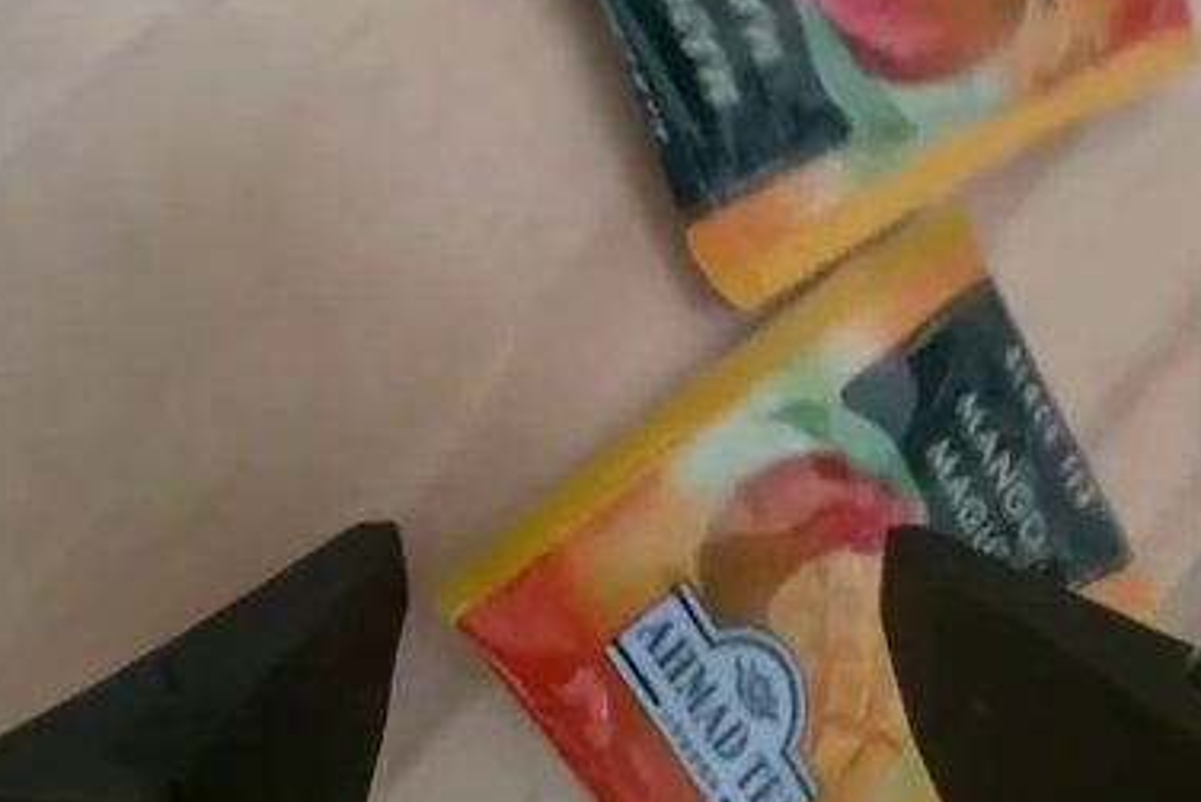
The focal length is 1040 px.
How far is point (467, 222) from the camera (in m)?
0.097
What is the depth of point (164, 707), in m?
0.067
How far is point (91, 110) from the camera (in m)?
0.086
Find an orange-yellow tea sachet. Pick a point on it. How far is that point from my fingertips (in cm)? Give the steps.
Where the fingertips would meet: pixel (647, 580), depth ≈ 11.0 cm
Orange-yellow tea sachet: pixel (665, 615), depth ≈ 10.3 cm
Forward = object depth - fingertip depth = 10.3 - 11.0 = -0.7 cm
Right of the fingertips ≈ 0.1 cm
Down from the fingertips ≈ 0.2 cm
Straight-line distance = √(forward² + right² + down²) = √((-0.7)² + 0.1² + 0.2²) = 0.7 cm
